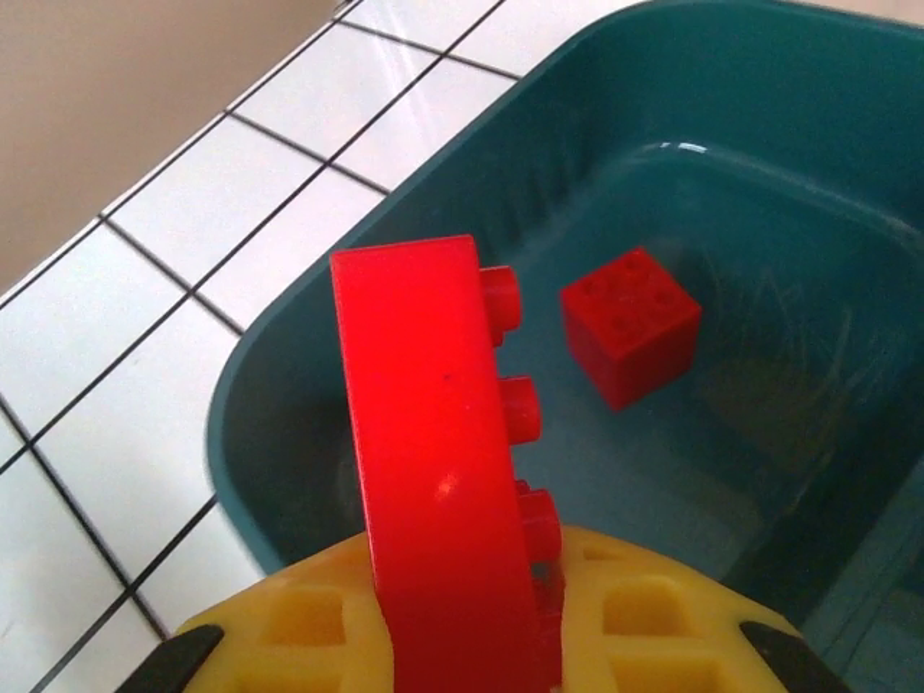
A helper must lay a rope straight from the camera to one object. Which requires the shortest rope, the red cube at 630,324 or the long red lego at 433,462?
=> The long red lego.
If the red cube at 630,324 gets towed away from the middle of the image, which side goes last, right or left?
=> Left.
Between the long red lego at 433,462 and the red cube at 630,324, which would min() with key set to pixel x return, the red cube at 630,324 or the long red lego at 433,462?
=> The long red lego.
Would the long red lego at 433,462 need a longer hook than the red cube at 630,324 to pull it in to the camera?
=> No.
